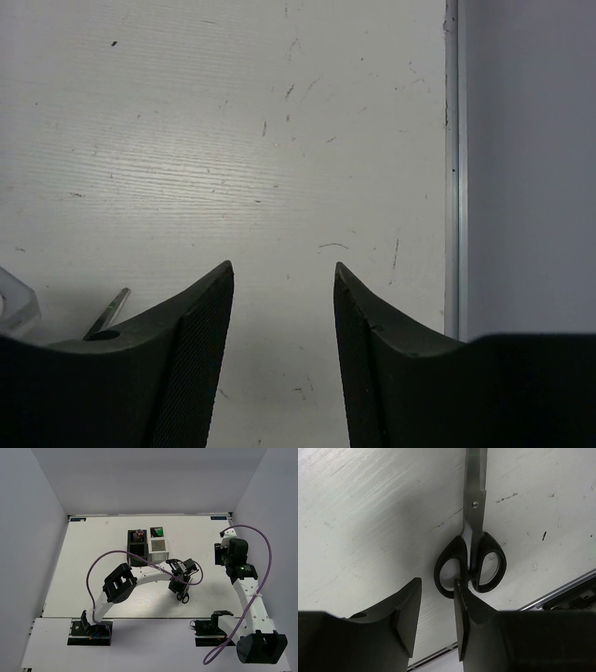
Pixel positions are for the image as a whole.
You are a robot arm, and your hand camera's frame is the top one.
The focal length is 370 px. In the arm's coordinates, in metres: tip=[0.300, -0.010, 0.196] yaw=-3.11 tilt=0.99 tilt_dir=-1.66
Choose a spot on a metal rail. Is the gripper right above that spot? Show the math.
Metal rail: at (451, 168)
Going straight down, the gripper lands at: (253, 266)
Gap right in the image ≈ 0.202 m
Gap up in the image ≈ 0.103 m
Image right, in the arm's axes = (cos(yaw), sin(yaw)) = (cos(-3.11), sin(-3.11)) = (-1.000, -0.032)
Image up, in the arm's axes = (-sin(yaw), cos(yaw)) = (0.032, -1.000)
Move = gap right · image right + gap up · image up = 0.202 · (-1.000, -0.032) + 0.103 · (0.032, -1.000) = (-0.199, -0.109) m
Target = tip + move = (0.300, -0.010) + (-0.199, -0.109) = (0.101, -0.119) m
Distance to move = √((-0.199)² + (-0.109)²) = 0.227 m
Lined up (within 0.02 m)? 0.227 ≥ 0.02, so no
